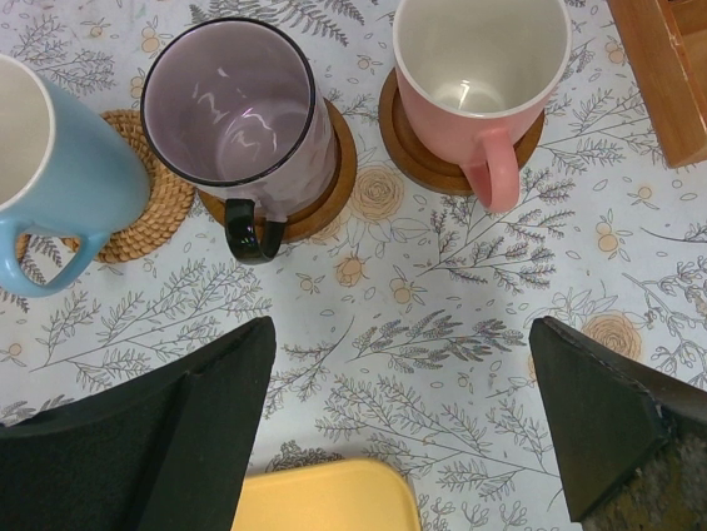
### In the approach direction, what's the distance between the fingertips and the cream-pink cup at 482,28 (centimeters)? A rough figure will do. Leave out the unit.
19

### how far left or right do the fingers have to go to be in line with the woven coaster at 152,231
In centimeters, please. A rough figure will do.
17 to the left

### Relative to my gripper, is the cream-pink cup at 482,28 on the left or the right?
right

